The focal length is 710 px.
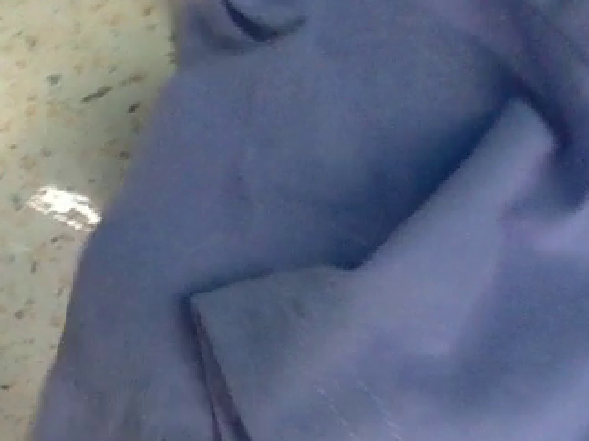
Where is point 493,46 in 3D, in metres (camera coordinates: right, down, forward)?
(0.043, -0.038, 0.167)

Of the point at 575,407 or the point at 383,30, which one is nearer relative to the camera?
the point at 383,30

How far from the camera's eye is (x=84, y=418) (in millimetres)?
175

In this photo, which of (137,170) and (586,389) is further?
(586,389)

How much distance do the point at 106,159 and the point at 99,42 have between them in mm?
27

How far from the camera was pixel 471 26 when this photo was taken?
0.165m

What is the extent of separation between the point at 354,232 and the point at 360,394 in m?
0.041

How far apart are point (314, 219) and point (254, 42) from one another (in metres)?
0.043

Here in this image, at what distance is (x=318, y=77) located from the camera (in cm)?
16.3

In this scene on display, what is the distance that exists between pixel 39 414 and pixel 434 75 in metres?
0.130

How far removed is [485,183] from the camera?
170 mm

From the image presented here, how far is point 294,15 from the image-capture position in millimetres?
158

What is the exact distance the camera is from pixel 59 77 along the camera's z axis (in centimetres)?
15.6

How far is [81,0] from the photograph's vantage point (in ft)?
0.495

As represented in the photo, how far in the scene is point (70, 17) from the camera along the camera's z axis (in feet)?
0.497

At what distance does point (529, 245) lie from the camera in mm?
182

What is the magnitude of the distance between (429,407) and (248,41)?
0.102m

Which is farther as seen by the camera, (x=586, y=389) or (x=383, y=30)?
(x=586, y=389)

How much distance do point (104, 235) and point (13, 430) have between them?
0.067 meters

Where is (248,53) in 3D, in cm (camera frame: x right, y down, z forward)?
(-1.0, -3.7, 16.0)

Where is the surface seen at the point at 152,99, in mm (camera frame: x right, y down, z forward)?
(-33, -28, 161)
